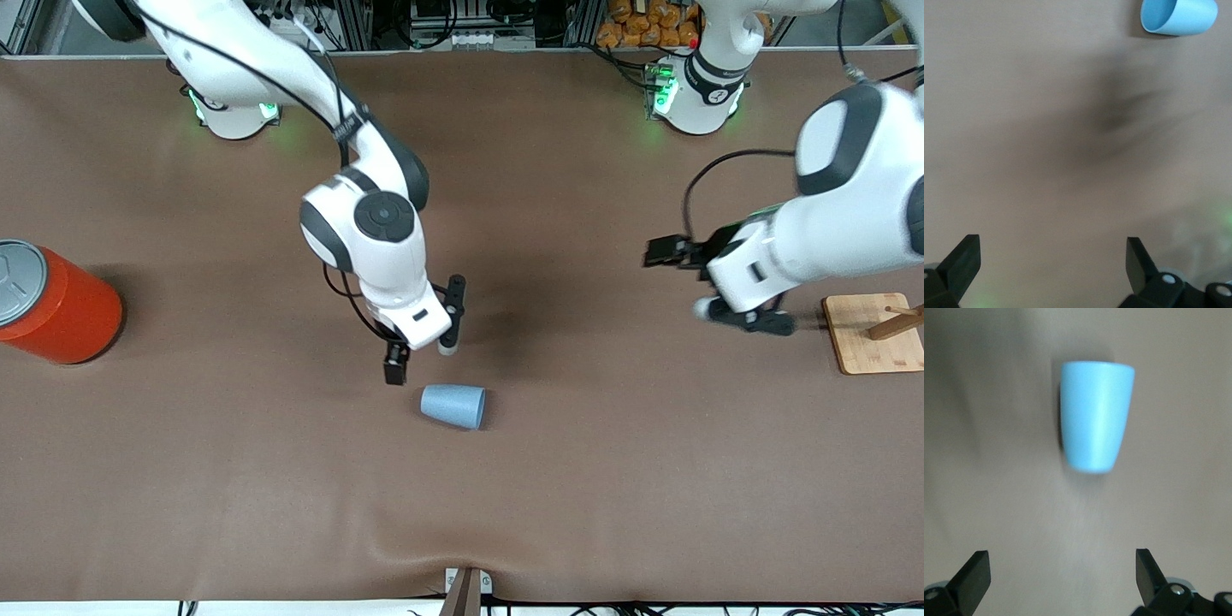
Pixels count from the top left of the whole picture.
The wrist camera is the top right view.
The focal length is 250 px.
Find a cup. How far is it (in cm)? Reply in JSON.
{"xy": [1179, 16], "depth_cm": 38.3}
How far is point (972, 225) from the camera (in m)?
0.473
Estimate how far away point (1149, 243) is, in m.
0.660
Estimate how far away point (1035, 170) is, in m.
0.470
